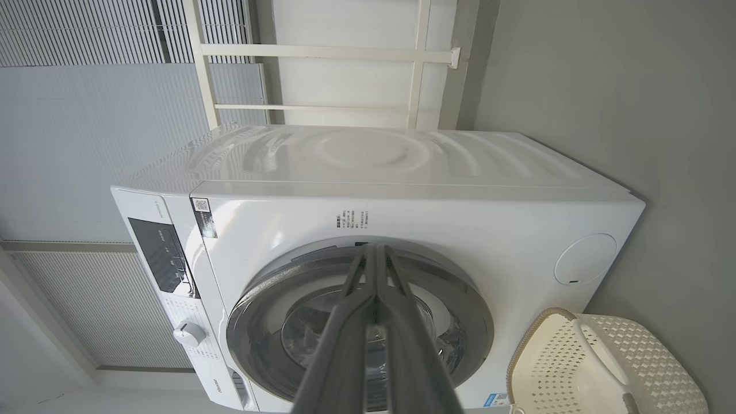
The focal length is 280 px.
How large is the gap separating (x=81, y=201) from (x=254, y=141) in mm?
1226

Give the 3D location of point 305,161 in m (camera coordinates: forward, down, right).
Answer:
(0.473, -0.073, -0.106)

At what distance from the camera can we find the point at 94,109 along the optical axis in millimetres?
1004

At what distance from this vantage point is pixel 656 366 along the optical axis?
0.32 metres

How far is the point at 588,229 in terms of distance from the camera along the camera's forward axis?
1.287 feet

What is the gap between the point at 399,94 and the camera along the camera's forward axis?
3.300ft

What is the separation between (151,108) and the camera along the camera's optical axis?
3.295ft

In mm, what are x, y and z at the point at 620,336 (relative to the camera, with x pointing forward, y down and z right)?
(358, 179, 342)

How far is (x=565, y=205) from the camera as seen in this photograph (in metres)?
0.37

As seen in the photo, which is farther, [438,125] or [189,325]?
[438,125]

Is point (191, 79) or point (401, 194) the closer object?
point (401, 194)

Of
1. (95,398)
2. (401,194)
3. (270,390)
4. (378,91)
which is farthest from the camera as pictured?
(95,398)

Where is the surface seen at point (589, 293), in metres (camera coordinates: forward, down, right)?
(0.454, 0.151, 0.372)

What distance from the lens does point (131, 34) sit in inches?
35.44

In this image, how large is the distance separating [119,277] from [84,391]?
1.00 meters

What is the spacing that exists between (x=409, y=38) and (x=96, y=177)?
1380mm

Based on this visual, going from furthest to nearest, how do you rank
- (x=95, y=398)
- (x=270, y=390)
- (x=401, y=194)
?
1. (x=95, y=398)
2. (x=270, y=390)
3. (x=401, y=194)

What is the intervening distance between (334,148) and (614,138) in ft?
1.58

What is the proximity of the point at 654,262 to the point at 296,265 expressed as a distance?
0.51 m

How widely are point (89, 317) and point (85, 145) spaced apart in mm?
1081

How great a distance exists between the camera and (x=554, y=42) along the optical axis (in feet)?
1.94

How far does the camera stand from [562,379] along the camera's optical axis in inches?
20.18
